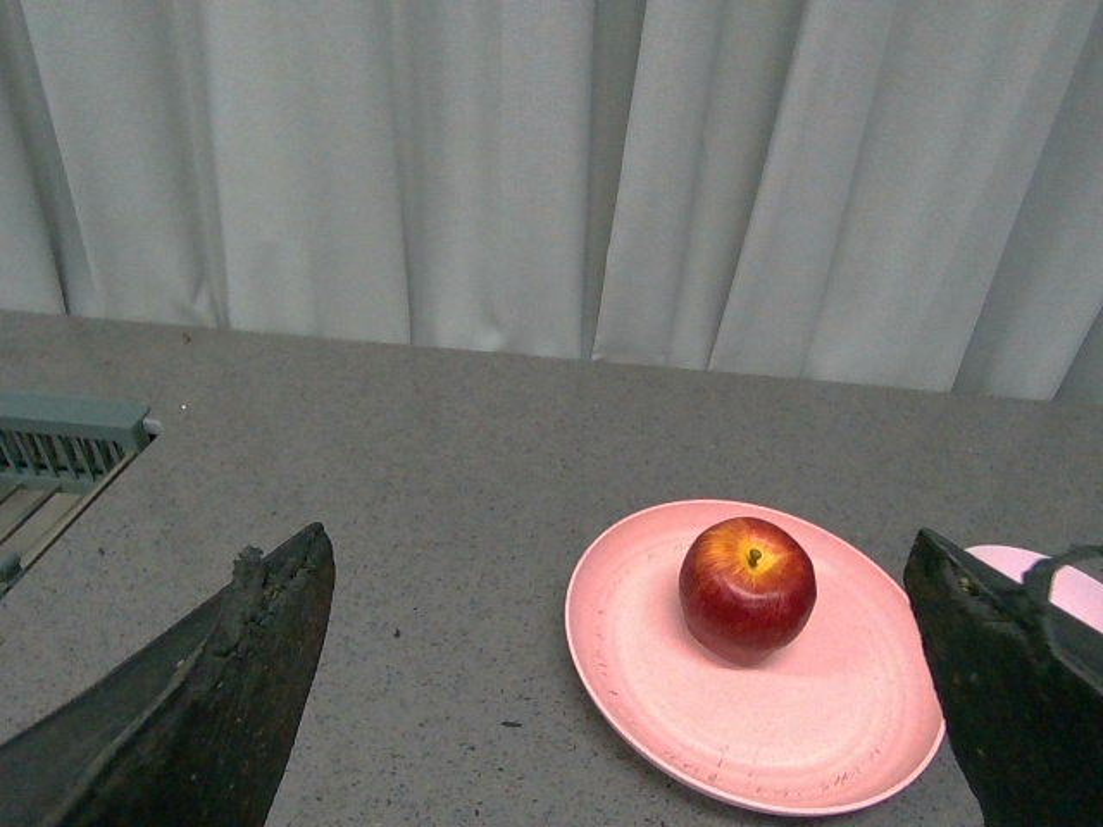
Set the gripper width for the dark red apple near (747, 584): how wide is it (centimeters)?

Best guess: 7.8 centimeters.

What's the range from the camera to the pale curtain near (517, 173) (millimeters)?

649 millimeters or so.

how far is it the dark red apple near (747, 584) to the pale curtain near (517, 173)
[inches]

Close to 17.4 inches.

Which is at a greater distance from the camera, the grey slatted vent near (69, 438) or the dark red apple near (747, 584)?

The grey slatted vent is deeper.

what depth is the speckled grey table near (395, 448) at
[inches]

It's about 23.5 inches away.

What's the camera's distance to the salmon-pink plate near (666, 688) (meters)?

That's 0.405 meters.

